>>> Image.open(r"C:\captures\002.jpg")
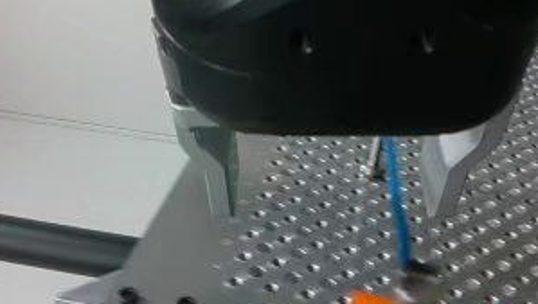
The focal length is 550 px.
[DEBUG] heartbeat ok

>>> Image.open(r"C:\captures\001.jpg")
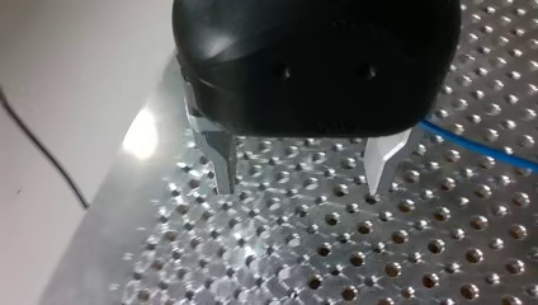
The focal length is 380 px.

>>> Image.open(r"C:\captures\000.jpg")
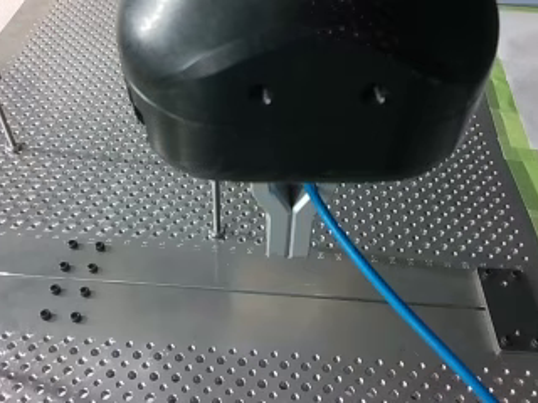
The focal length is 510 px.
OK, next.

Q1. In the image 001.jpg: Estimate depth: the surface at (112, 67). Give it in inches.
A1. Its depth is about 13.9 inches.

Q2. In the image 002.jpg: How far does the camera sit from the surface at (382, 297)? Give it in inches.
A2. Estimated at 11.4 inches.

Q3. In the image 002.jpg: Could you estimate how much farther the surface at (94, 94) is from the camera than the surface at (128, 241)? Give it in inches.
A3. About 49.8 inches.

